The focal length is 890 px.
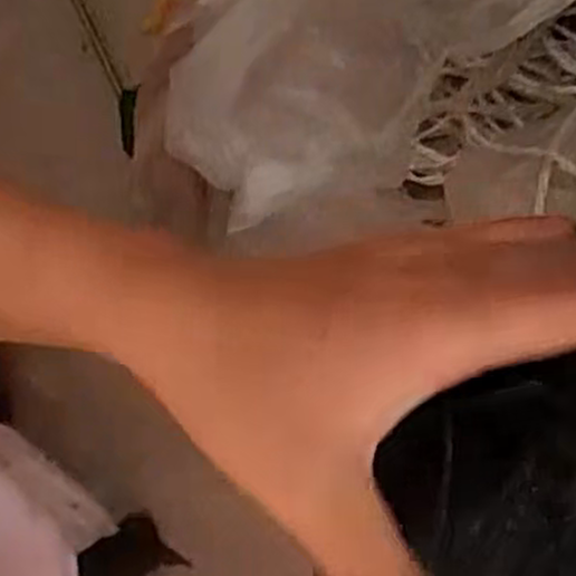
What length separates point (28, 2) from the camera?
67.90 inches

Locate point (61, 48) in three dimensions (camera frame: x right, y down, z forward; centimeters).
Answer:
(-42.8, -45.8, 172.5)

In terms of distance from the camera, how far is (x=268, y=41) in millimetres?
315

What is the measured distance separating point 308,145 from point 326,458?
115mm

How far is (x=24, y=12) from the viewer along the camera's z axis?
1736 millimetres

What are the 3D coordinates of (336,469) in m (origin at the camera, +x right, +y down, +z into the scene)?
(0.012, 0.044, 0.217)

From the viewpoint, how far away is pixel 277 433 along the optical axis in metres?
0.223

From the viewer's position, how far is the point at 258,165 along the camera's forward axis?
284 mm

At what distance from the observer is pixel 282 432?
8.78 inches

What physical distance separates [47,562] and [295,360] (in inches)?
7.74

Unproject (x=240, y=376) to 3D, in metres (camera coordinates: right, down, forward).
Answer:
(-0.012, 0.023, 0.228)

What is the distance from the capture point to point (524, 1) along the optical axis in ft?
1.142

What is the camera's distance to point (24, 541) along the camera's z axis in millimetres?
359

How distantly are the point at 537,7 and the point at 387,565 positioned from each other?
0.235m

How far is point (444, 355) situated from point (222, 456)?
62 mm

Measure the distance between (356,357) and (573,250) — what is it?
6.5cm

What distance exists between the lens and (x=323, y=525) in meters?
0.215
